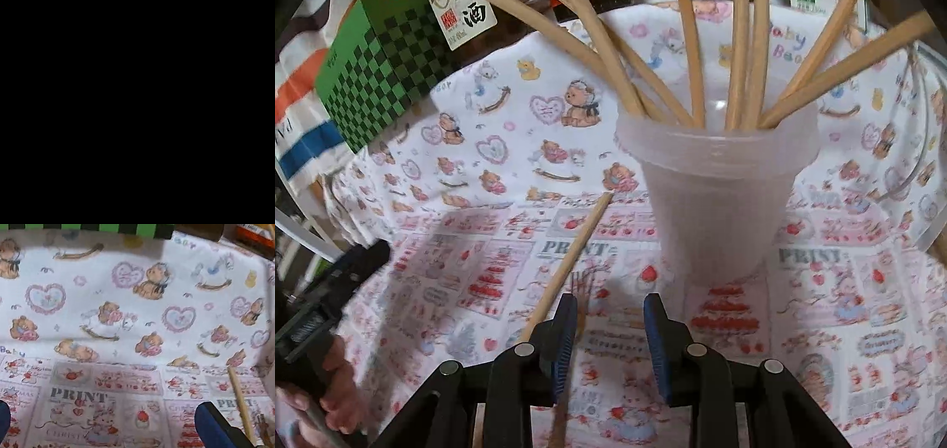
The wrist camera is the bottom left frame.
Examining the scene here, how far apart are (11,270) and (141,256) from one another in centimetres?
11.3

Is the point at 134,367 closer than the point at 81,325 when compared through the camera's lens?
No

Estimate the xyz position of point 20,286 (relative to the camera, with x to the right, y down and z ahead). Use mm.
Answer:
(-102, -45, 171)

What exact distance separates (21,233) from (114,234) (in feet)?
0.25

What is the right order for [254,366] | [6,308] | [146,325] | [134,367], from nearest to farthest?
1. [6,308]
2. [146,325]
3. [134,367]
4. [254,366]

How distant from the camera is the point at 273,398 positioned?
0.802ft

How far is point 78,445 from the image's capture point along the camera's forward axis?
156 millimetres

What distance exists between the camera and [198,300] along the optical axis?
0.22 metres

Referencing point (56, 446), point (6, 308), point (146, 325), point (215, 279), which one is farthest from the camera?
point (146, 325)

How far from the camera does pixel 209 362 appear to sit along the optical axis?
0.896 ft

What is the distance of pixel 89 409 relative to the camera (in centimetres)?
18.9

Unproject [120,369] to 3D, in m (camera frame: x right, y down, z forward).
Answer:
(-0.018, 0.037, 0.241)

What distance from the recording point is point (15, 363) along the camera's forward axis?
8.24 inches

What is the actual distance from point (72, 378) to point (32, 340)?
5.7cm

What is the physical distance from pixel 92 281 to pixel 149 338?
0.287 feet

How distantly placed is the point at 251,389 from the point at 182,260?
188 millimetres

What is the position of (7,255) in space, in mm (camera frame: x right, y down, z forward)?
(-106, -70, 153)

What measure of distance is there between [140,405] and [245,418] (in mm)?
123

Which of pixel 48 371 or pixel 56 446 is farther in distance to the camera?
pixel 48 371

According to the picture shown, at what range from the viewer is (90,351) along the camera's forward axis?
23.2cm

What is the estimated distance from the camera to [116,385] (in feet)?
0.72

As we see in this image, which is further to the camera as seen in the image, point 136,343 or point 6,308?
point 136,343

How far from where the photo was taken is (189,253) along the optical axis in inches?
7.26
